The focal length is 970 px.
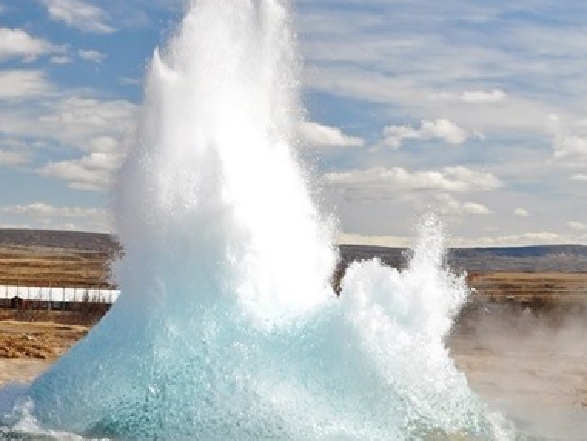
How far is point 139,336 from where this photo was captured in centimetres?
945

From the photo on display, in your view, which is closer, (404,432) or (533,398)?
(404,432)

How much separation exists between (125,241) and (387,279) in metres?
2.77

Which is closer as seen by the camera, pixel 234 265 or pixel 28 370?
pixel 234 265

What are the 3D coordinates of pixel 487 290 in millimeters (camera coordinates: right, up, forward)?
(10618, -3862, 53711)

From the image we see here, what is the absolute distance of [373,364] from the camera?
30.7ft

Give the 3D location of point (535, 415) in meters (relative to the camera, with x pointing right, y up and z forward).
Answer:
(3.00, -2.43, 12.18)

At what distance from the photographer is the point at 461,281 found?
1071 centimetres

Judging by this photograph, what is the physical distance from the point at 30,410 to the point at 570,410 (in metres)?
7.27

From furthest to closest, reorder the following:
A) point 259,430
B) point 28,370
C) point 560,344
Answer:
point 560,344
point 28,370
point 259,430

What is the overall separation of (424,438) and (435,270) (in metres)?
2.09

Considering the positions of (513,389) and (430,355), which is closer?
(430,355)

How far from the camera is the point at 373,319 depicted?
9670 mm

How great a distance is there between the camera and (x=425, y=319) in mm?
10059

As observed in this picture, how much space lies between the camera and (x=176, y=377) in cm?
898

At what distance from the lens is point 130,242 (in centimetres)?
986

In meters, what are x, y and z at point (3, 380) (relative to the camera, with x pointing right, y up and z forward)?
(-3.83, -2.11, 12.51)

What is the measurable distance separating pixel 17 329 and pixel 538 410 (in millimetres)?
11584

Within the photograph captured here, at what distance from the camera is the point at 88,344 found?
9.62 m

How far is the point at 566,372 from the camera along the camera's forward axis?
17.7 meters

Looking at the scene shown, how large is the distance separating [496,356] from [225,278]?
473 inches

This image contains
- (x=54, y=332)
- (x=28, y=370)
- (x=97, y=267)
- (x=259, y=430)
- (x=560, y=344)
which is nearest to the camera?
(x=259, y=430)

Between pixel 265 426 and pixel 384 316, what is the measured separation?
1.90m
